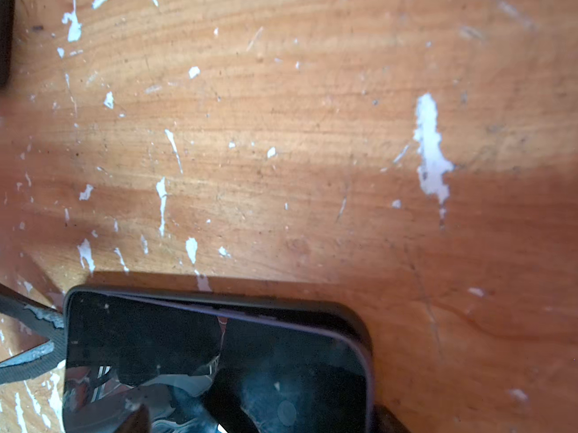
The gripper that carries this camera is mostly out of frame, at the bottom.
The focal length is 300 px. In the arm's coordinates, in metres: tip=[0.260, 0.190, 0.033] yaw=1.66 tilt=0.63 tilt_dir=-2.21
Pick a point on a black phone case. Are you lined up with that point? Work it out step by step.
Black phone case: pixel (258, 302)
Where the gripper would land if lowered vertically: (263, 414)
Offset right in the picture: about -0.007 m
Offset up in the picture: about 0.033 m
Picture right, in the arm's axes = (cos(yaw), sin(yaw)) = (cos(1.66), sin(1.66)) = (-0.089, 0.996)
Picture up, in the arm's axes = (-sin(yaw), cos(yaw)) = (-0.996, -0.089)
Move = offset right * picture right + offset up * picture up = -0.007 * (-0.089, 0.996) + 0.033 * (-0.996, -0.089) = (-0.032, -0.010) m
New position = tip + move = (0.260, 0.190) + (-0.032, -0.010) = (0.228, 0.180) m
Distance to move = sqrt((-0.032)^2 + (-0.010)^2) = 0.034 m
Lined up (within 0.02 m)? 0.034 >= 0.02, so no
